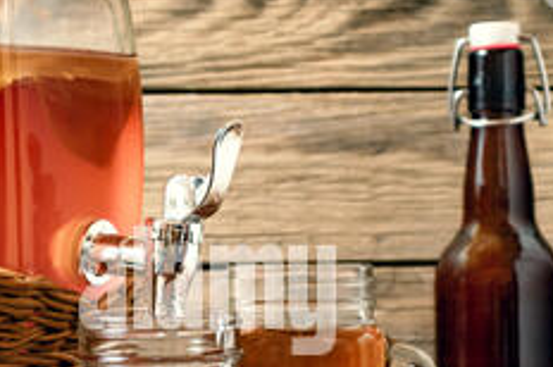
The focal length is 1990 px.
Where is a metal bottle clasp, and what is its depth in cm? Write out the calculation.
Location: (501, 122)
Endpoints: (449, 91), (549, 89)
Apparent size = sqrt((549 - 449)**2 + (91 - 89)**2) = 100 px
Physical size ~ 5.5 cm
Depth = focal length * physical size / apparent size = 1990 * 5.5 / 100 = 109.5 cm
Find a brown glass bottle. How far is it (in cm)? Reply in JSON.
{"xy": [501, 322], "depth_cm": 104.9}
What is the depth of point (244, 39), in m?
1.15
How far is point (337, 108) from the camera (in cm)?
115.3
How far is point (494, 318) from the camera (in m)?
1.05
